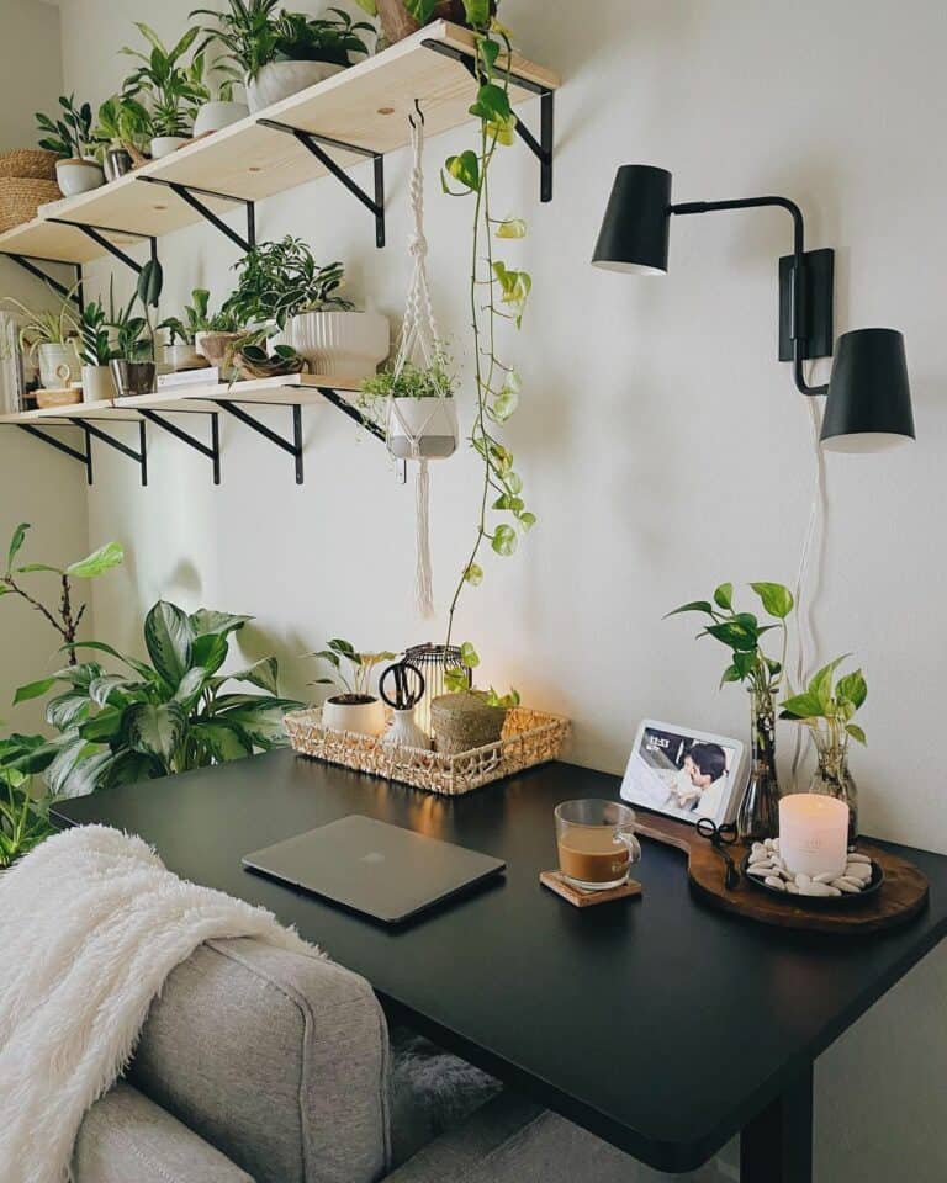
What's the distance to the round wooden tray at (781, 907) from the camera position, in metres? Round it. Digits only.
1.9
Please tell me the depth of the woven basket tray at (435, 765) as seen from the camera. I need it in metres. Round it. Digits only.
2.3
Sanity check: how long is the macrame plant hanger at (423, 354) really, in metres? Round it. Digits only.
0.8
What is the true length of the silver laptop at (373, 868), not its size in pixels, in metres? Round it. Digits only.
0.3
